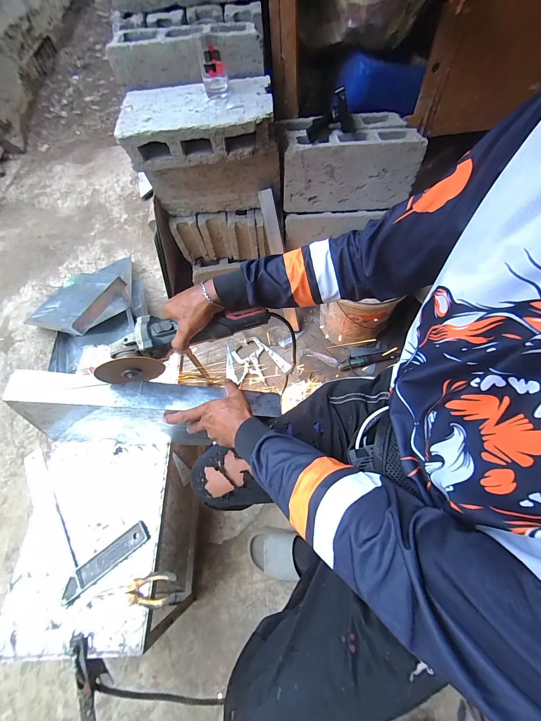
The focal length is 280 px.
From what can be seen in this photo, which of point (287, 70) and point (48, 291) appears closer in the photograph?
point (287, 70)

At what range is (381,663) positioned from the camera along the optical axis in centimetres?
34.9

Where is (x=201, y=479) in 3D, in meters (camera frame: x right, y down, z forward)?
(-0.113, 0.197, 0.488)

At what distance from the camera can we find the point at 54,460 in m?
0.73

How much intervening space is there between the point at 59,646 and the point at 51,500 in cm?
26.8

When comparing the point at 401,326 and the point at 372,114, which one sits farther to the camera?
the point at 401,326

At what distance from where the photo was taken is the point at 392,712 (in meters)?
0.35

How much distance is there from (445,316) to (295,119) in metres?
0.89

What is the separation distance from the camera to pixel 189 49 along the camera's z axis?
0.65 m

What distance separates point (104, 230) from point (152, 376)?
146.1 centimetres

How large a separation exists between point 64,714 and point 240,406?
38.18 inches

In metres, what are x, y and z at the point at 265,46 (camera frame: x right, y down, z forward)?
(-0.011, -0.817, 0.678)

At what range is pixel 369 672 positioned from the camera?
0.35 metres

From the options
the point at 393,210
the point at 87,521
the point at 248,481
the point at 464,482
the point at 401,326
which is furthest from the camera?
the point at 401,326

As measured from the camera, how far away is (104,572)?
61.2 cm

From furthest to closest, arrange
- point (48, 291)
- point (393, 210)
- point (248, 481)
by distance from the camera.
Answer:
point (48, 291), point (248, 481), point (393, 210)

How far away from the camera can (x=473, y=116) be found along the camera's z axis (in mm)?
847

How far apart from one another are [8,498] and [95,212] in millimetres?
1472

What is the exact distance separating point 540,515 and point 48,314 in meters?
1.50

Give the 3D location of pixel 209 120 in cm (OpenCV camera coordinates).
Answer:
(-14.8, -59.1, 65.8)

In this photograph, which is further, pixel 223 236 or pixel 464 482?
pixel 223 236

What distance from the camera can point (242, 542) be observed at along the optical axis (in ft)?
2.89

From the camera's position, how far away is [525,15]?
0.66m
